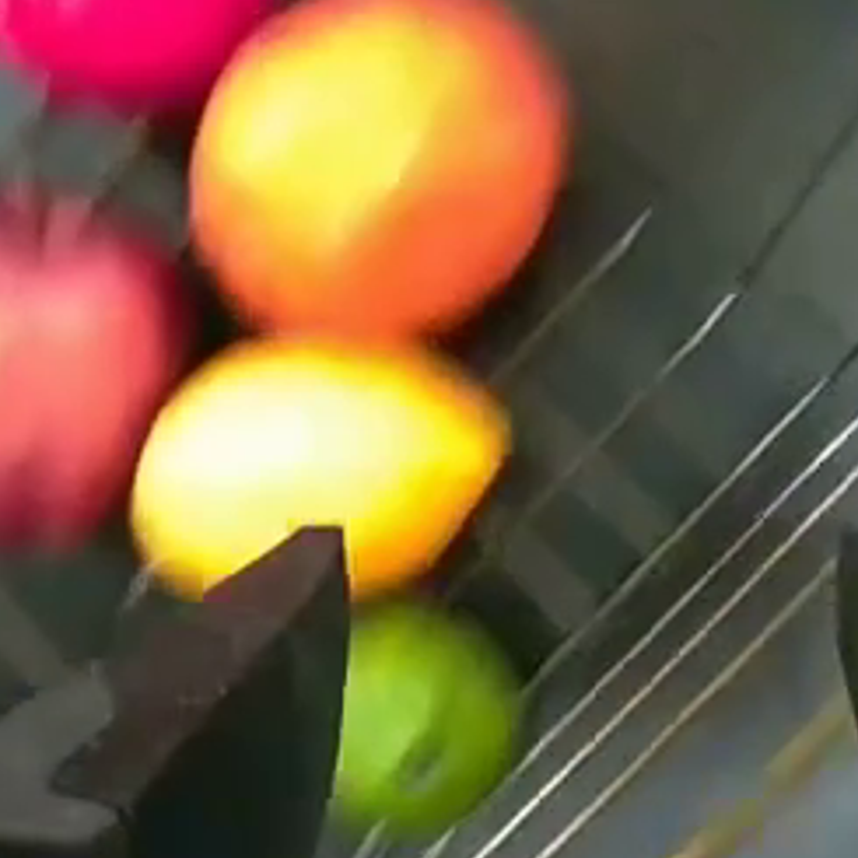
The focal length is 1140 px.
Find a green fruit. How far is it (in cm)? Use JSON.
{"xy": [425, 716], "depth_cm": 22.7}
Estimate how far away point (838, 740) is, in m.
0.259
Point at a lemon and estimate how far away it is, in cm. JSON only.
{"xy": [320, 457], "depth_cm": 23.0}
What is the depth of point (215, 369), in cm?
24.3
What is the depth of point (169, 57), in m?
0.254
